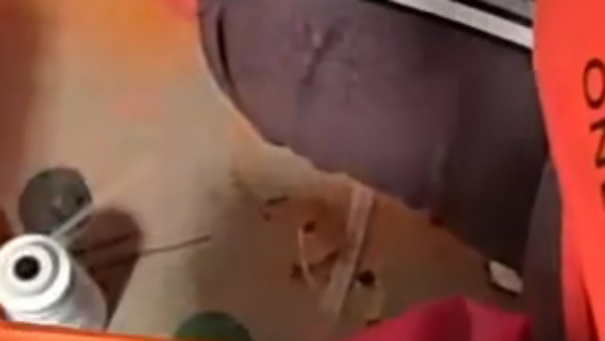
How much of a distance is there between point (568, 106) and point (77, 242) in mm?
648

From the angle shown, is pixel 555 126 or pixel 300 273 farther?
pixel 300 273

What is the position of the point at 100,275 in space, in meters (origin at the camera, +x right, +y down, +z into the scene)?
(-0.133, 0.070, 0.866)

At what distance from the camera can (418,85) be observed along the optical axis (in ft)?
1.665

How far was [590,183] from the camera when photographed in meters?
0.260

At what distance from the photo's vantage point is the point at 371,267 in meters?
0.868

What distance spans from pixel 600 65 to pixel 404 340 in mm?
123

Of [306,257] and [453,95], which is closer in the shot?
[453,95]

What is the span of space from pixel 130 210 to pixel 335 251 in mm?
148

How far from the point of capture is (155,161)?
35.61 inches

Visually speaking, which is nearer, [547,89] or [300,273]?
[547,89]

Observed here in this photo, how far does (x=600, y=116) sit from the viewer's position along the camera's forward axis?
25.4 centimetres

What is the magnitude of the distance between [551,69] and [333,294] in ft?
1.945

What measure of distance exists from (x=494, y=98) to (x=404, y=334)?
17.0cm

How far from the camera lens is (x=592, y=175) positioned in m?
0.259

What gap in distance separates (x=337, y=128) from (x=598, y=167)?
0.277 meters

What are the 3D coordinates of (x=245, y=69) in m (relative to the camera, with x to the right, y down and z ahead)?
(-0.024, -0.044, 0.561)

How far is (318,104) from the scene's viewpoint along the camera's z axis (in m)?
0.527

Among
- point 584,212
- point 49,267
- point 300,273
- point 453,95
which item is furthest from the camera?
point 300,273

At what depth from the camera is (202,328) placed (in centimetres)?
84.9

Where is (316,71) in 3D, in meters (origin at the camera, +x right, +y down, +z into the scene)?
(0.006, -0.040, 0.521)

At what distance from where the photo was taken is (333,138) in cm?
53.2

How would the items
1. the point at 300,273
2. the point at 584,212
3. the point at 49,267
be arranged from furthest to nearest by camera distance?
the point at 300,273 → the point at 49,267 → the point at 584,212
